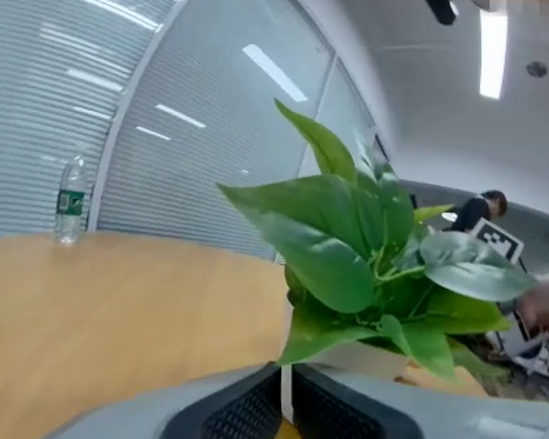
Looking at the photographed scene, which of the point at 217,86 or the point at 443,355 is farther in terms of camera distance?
the point at 217,86

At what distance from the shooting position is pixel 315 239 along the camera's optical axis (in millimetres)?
83

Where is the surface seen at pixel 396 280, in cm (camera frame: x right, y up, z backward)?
(7.1, -3.3, -10.5)

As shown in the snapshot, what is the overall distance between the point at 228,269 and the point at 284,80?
1.256 metres

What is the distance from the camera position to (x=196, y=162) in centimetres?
97.2

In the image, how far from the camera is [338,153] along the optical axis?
13.1cm

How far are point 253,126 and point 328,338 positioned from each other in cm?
123.5

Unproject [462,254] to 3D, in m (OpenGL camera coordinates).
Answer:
(0.113, -0.016, -0.097)

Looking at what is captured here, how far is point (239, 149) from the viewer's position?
1.127 meters

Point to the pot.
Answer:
(362, 359)

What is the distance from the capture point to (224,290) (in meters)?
0.392

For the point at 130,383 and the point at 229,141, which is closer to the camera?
the point at 130,383

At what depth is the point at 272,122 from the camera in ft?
4.109

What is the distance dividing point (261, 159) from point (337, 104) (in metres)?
1.021

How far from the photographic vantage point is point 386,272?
4.40 inches

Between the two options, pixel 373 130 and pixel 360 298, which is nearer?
pixel 360 298

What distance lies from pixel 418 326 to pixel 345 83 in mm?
2228

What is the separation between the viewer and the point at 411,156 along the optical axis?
2.982 meters
